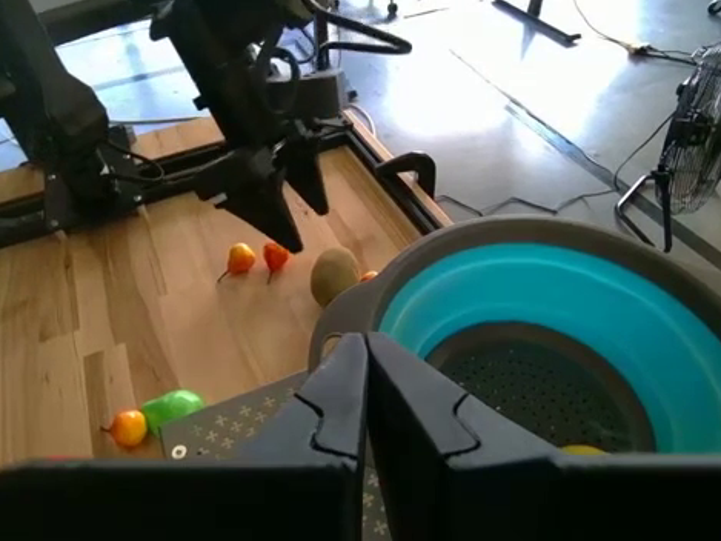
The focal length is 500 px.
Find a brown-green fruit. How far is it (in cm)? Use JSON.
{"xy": [335, 274], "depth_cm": 52.0}
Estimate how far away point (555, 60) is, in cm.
269.6
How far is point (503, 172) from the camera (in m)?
2.07
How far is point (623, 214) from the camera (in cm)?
183.8
